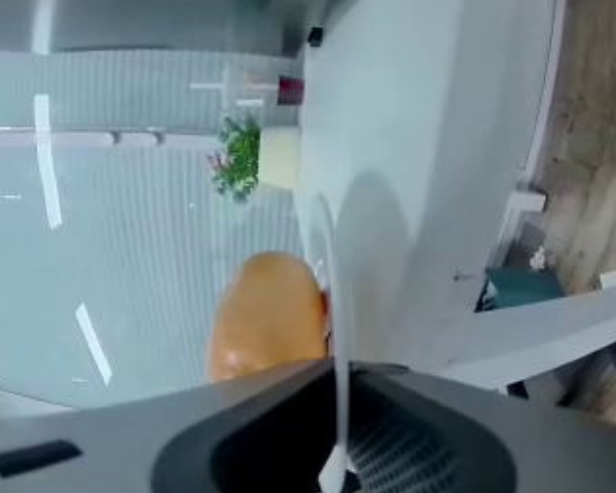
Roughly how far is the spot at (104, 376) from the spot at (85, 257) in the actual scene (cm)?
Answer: 51.9
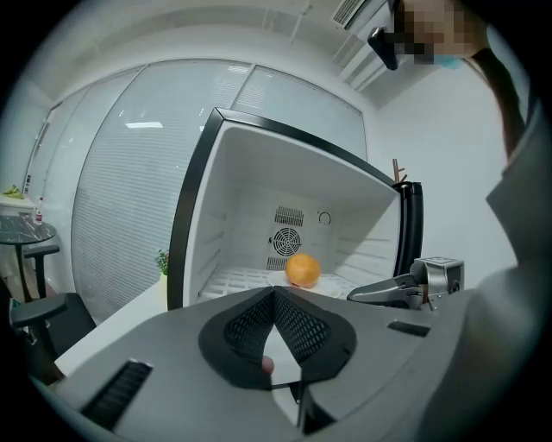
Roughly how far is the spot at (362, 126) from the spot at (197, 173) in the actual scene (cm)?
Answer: 143.9
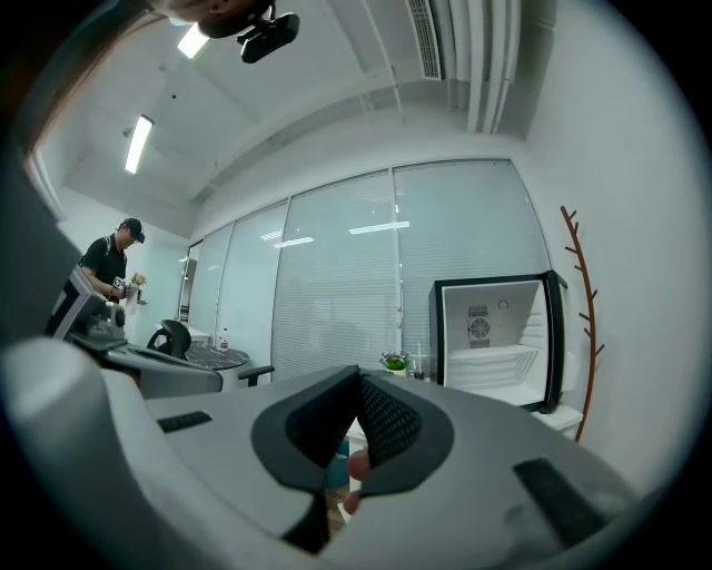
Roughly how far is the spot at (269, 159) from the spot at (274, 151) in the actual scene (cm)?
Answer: 18.2
